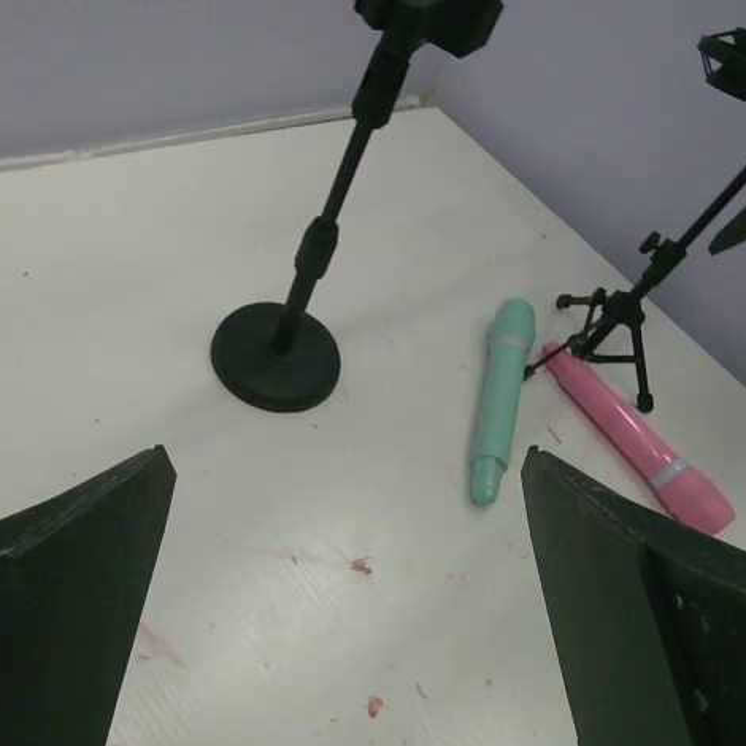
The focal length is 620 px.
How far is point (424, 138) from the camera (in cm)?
85.5
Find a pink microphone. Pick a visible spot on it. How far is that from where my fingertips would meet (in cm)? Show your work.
Where the fingertips would meet: at (345, 467), depth ≈ 14.9 cm
Pink microphone: at (691, 499), depth ≈ 55.7 cm
Forward = object depth - fingertip depth = 55.7 - 14.9 = 40.8 cm
Right of the fingertips ≈ 29.4 cm
Down from the fingertips ≈ 8.1 cm
Distance = √(forward² + right² + down²) = √(40.8² + 29.4² + 8.1²) = 50.9 cm
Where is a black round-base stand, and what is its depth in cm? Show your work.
Pixel: (296, 380)
Opposite edges: (215, 338), (337, 378)
Span in pixels = √((337 - 215)² + (378 - 338)²) = 128 px
Physical span ≈ 10.6 cm
Distance from the camera = focal length × physical span / span in pixels = 620 × 10.6 / 128 = 51.3 cm
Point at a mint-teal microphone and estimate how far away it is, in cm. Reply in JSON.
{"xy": [511, 334], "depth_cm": 60.3}
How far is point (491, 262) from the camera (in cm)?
73.0
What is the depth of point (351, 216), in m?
0.692
